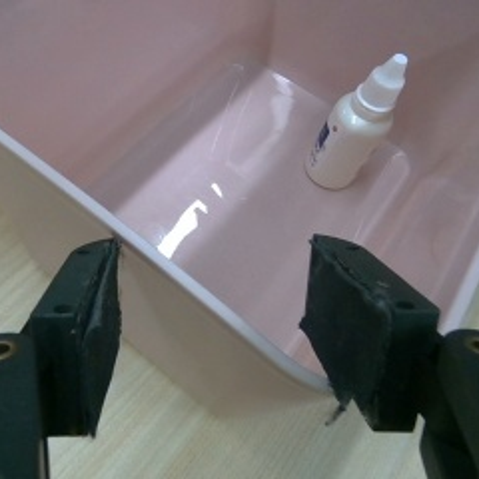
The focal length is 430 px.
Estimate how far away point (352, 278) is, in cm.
8.2
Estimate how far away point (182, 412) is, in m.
0.199
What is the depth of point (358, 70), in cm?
26.3
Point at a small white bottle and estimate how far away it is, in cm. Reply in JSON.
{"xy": [358, 124], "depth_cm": 21.8}
